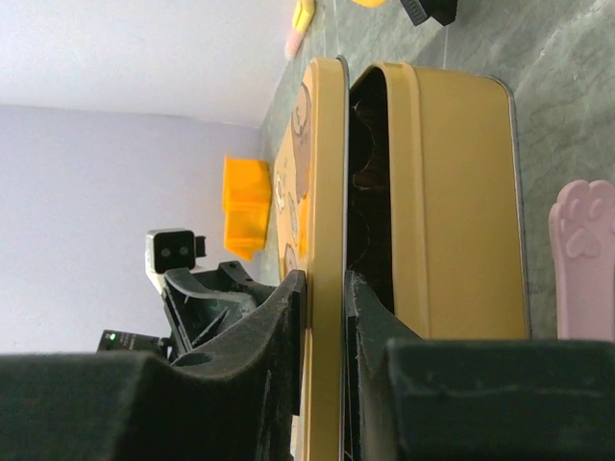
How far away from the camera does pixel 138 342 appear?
1.379 ft

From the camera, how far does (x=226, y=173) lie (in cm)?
77.7

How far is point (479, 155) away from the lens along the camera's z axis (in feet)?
0.51

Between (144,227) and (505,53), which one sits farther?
(144,227)

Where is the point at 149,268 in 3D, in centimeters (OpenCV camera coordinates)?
(-15.3, 3.7, 42.1)

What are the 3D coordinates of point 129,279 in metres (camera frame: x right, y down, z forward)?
(-0.350, 0.096, 0.859)

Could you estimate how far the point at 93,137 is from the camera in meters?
0.87

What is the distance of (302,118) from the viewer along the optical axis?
0.17 metres

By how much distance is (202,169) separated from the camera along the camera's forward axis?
917 millimetres

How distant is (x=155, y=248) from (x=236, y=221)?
361mm

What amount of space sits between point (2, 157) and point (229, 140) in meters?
0.42

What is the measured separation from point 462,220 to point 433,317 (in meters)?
0.04

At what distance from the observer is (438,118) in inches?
6.14

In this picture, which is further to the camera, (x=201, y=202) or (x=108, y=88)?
(x=201, y=202)

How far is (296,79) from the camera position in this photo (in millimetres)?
568

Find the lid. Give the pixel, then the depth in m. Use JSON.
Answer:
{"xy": [322, 193], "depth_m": 0.142}

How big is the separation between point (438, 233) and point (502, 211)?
29 mm

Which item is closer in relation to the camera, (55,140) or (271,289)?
(271,289)
